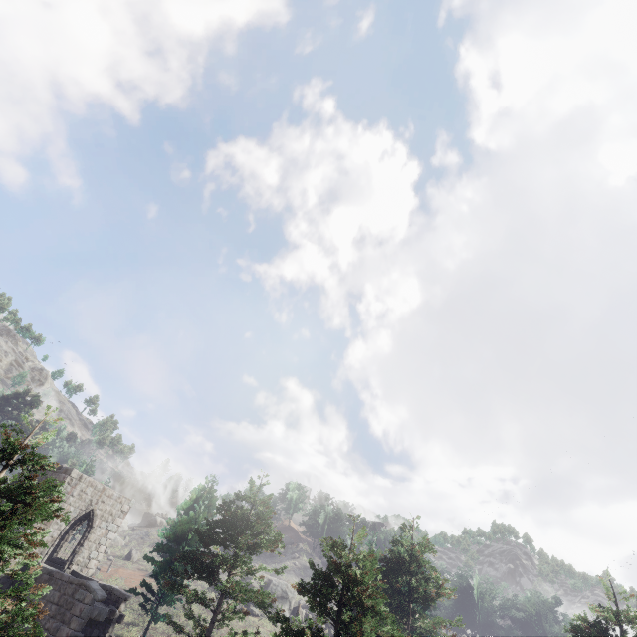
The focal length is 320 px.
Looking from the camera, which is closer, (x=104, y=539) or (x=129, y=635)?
(x=104, y=539)

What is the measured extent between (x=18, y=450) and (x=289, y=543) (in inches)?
3428

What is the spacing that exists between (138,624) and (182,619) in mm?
4519

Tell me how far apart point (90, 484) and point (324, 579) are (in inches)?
690

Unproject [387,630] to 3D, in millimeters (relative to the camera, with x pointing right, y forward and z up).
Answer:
(2357, 10852, -10631)

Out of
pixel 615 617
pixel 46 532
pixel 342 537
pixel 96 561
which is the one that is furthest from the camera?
pixel 342 537

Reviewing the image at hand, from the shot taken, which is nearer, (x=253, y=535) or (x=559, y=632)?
(x=253, y=535)

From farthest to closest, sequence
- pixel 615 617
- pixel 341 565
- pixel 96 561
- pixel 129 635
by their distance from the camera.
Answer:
1. pixel 129 635
2. pixel 96 561
3. pixel 615 617
4. pixel 341 565

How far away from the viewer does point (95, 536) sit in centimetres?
2111

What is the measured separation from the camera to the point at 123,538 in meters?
65.4

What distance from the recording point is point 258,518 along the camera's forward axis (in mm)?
18688

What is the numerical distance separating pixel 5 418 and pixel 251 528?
4751 centimetres

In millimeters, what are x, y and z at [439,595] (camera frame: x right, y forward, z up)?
(6953, 18312, -15938)

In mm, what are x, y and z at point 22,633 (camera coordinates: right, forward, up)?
(-7728, 8312, -8222)

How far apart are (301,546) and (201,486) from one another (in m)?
55.8

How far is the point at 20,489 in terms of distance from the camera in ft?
29.9

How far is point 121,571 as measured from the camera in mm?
42438

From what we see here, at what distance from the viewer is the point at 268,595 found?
60.6 feet

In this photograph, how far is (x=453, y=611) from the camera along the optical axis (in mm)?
51406

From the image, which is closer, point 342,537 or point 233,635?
point 233,635

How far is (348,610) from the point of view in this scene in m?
11.3

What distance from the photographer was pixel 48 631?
48.8 feet

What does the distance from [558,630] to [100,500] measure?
209 feet
